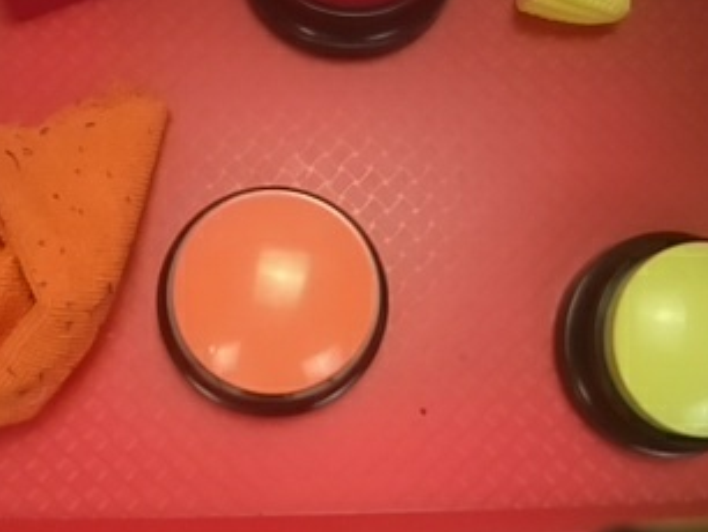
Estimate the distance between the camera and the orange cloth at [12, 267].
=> 27.1 cm
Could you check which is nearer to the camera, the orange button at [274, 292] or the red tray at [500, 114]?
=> the orange button
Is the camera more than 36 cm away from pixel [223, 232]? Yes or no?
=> no
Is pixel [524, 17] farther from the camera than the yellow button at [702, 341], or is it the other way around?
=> pixel [524, 17]
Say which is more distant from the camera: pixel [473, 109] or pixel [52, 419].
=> pixel [473, 109]
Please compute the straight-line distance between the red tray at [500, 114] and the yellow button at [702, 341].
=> 12.0 cm
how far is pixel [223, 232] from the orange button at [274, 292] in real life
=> 2.8 cm
